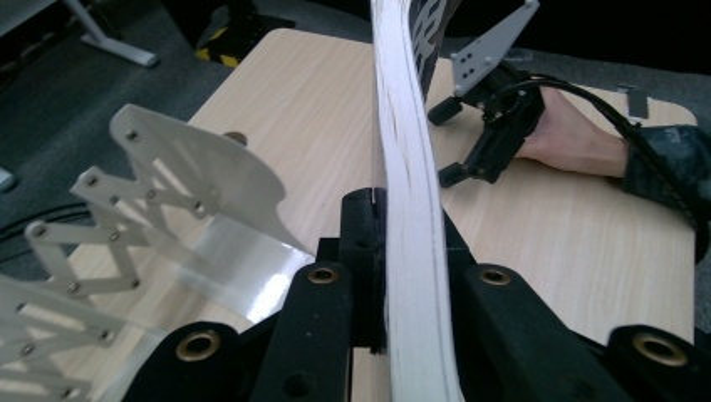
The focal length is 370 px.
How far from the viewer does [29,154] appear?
1484mm

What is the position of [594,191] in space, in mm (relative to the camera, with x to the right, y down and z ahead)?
(255, -10, 386)

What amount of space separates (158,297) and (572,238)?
0.430 m

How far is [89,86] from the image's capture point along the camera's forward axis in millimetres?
1688

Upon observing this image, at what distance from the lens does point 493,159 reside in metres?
0.348

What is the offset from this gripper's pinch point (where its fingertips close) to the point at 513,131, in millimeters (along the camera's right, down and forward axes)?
(138, -73, 225)

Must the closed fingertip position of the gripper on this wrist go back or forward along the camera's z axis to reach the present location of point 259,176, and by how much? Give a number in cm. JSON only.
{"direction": "forward", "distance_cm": 16.6}

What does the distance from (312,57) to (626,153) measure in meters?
0.425

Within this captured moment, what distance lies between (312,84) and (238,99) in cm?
10.9

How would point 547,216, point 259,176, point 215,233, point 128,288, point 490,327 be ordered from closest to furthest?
point 490,327 < point 259,176 < point 128,288 < point 547,216 < point 215,233

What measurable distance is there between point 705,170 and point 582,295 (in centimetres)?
16.0

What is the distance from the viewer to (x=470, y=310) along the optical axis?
0.069 meters

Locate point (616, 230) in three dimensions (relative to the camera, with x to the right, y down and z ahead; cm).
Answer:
(26.1, 2.9, 36.1)

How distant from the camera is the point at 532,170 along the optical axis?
1.343 feet

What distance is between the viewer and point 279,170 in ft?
1.472

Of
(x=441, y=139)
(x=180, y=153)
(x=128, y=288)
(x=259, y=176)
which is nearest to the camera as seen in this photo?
(x=259, y=176)

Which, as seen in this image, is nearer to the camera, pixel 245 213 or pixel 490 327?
pixel 490 327

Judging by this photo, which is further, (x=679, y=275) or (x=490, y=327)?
(x=679, y=275)

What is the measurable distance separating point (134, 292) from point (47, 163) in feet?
4.858

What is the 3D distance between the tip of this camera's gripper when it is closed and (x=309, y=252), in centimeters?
27.7

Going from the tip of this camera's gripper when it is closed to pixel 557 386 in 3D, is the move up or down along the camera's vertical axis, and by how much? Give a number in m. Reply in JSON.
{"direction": "down", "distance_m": 0.017}

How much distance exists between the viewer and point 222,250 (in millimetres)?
399

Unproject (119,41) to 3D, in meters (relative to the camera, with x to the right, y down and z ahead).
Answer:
(-1.211, -0.824, 1.853)

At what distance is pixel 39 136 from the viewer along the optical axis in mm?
1539

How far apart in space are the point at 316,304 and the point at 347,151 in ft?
1.291

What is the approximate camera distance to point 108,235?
31.1cm

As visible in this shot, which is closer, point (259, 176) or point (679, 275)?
point (259, 176)
